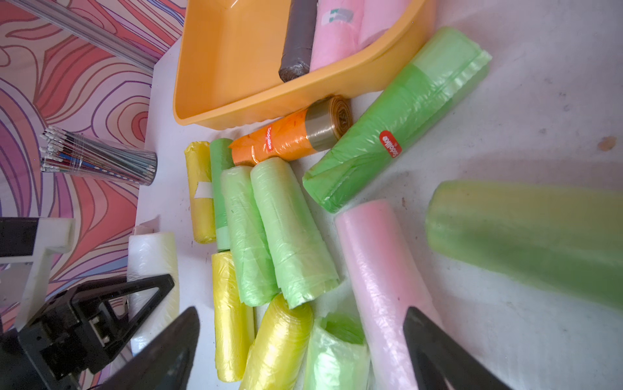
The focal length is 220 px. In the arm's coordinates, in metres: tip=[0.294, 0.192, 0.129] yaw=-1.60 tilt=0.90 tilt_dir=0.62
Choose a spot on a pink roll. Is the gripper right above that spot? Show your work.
Pink roll: pixel (377, 270)
Going straight down, the gripper lands at: (367, 291)
Offset right in the picture ≈ 0.009 m
Offset up in the picture ≈ 0.014 m
Picture right, in the arm's axes = (cos(yaw), sin(yaw)) = (cos(-1.60), sin(-1.60)) = (-0.029, -1.000)
Picture up, in the arm's axes = (-sin(yaw), cos(yaw)) = (1.000, -0.029)
Move = offset right × picture right + offset up × picture up = 0.009 × (-0.029, -1.000) + 0.014 × (1.000, -0.029) = (0.014, -0.009) m
Target = tip + move = (0.294, 0.192) + (0.014, -0.009) = (0.308, 0.183) m
Distance to move = √(0.014² + (-0.009)²) = 0.017 m
Lined up (within 0.02 m)? 0.017 < 0.02, so yes
